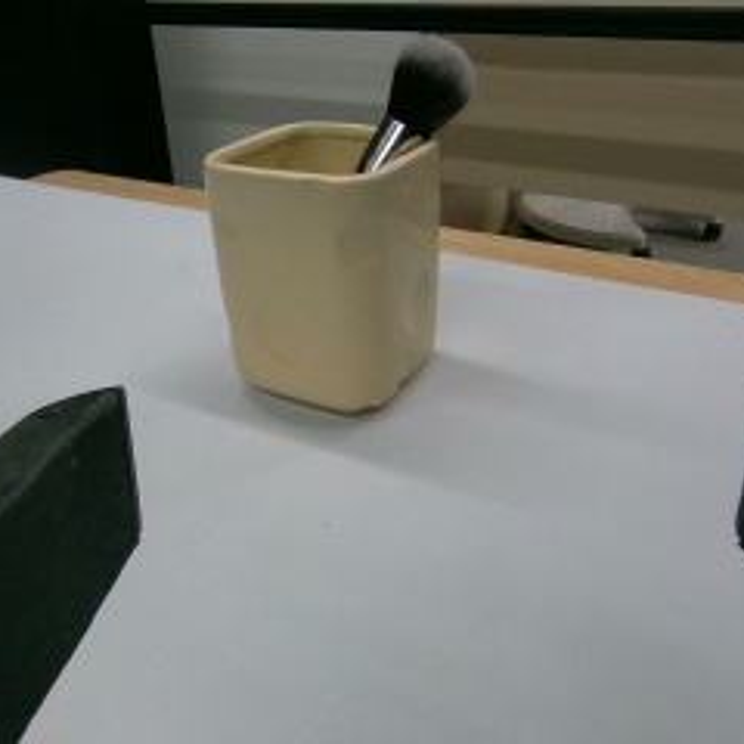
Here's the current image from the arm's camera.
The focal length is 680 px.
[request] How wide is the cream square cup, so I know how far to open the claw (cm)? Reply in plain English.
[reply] Around 9.5 cm across.
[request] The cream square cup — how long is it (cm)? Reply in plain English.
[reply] Around 13.3 cm long.
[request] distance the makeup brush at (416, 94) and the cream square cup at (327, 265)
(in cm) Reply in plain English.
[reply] 8.2 cm
